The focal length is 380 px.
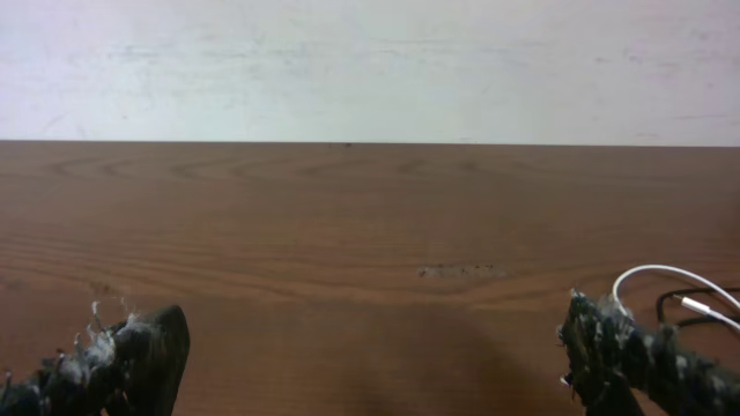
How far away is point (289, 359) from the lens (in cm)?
27.3

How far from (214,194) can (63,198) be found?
0.20 metres

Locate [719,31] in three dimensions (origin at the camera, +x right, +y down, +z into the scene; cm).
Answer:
(47.1, -23.3, 49.8)

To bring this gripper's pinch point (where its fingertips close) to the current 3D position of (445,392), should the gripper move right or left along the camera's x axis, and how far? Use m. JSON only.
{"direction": "right", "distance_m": 0.053}

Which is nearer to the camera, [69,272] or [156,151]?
[69,272]

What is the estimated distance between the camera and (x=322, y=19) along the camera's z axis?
0.52 meters

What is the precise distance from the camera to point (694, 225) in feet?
1.30

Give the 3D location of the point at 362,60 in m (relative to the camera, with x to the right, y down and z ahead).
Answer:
(-0.006, -0.214, 0.549)

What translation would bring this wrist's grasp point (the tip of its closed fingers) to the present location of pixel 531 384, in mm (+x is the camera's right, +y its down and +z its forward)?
(112, 86, 158)

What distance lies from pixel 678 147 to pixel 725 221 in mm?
209

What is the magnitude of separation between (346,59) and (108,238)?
0.38m

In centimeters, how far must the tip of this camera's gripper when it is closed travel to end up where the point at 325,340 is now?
20.6

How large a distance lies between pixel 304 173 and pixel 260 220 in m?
0.12

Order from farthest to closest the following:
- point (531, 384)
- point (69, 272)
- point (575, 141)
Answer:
point (575, 141) > point (69, 272) > point (531, 384)

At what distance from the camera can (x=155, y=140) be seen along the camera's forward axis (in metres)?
0.63

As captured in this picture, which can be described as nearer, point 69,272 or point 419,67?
point 69,272

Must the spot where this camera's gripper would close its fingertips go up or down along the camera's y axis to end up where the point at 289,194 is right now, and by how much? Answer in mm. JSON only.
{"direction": "up", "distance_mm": 49}

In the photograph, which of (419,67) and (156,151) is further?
(156,151)

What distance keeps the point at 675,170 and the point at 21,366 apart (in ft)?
2.39

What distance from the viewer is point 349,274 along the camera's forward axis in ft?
1.14

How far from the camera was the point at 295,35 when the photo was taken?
1.761 feet

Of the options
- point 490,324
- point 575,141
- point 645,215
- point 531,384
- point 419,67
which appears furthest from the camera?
point 575,141

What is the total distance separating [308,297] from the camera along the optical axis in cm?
32.5

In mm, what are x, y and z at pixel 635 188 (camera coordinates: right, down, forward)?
(335, -22, 464)

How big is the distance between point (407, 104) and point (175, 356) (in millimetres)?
534

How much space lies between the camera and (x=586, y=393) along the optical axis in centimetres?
8.5

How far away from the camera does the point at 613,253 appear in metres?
0.36
